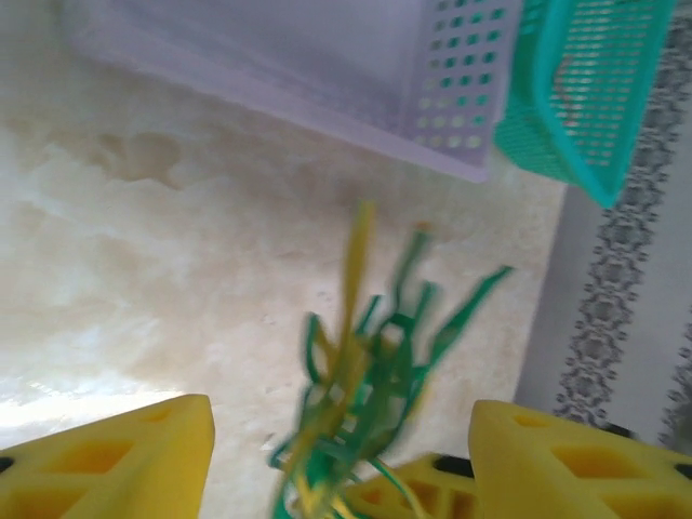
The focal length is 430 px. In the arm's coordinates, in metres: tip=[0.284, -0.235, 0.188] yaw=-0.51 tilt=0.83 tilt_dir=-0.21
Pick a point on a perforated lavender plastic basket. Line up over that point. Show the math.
Perforated lavender plastic basket: at (400, 78)
Where the gripper would land: (91, 275)
Gap right in the image ≈ 0.230 m
Gap up in the image ≈ 0.119 m
Image right, in the arm's axes = (cos(yaw), sin(yaw)) = (cos(-0.51), sin(-0.51)) = (0.873, -0.488)
Image up, in the arm's axes = (-sin(yaw), cos(yaw)) = (0.488, 0.873)
Move = gap right · image right + gap up · image up = 0.230 · (0.873, -0.488) + 0.119 · (0.488, 0.873) = (0.259, -0.008) m
Goal = tip + move = (0.284, -0.235) + (0.259, -0.008) = (0.543, -0.243) m
Distance to move = √(0.259² + (-0.008)²) = 0.259 m
Lined up before the move (within 0.02 m)? 0.259 ≥ 0.02, so no
